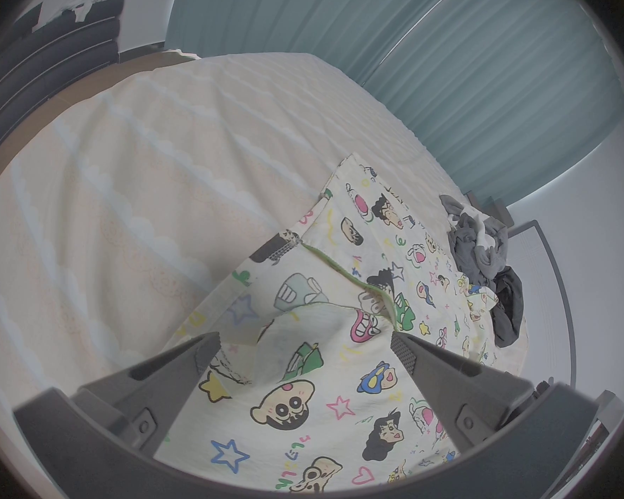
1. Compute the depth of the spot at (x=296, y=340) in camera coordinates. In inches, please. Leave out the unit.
5.2
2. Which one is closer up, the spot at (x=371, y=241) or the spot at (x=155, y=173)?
spot at (x=155, y=173)
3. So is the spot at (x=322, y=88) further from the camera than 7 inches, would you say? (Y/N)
Y
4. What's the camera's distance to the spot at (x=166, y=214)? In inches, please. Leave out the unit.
4.6
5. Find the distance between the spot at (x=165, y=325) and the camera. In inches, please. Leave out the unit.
3.6
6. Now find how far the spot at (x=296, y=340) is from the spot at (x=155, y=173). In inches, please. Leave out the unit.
7.4
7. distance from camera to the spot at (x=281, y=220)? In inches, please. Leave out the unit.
6.7
